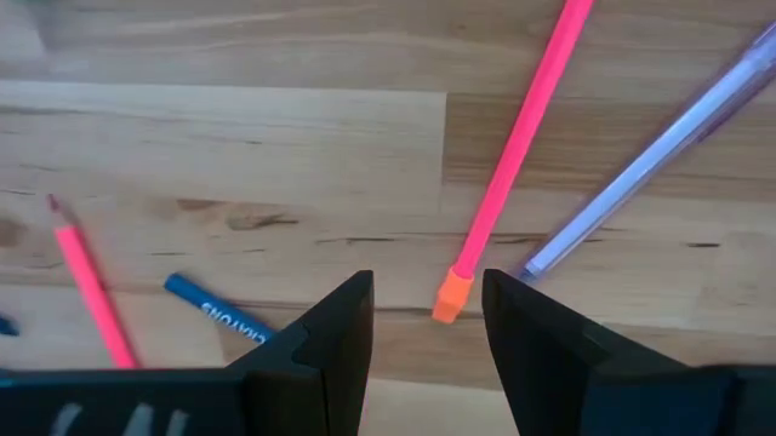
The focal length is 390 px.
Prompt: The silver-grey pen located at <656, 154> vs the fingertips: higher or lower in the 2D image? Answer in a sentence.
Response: In the 2D image, the silver-grey pen located at <656, 154> appears higher than the fingertips.

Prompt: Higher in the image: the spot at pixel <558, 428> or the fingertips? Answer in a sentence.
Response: In the image, the fingertips appear higher than the spot at pixel <558, 428>.

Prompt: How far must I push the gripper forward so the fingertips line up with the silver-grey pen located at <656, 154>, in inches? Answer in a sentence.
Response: Ignoring sideways offset, the silver-grey pen located at <656, 154> is ahead of the fingertips along the approach axis by 1.2 inches.

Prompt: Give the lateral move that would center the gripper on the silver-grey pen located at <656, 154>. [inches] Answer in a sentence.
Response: Lining my fingers up with the silver-grey pen located at <656, 154> takes a sideways move of 2.9 inches to the right.

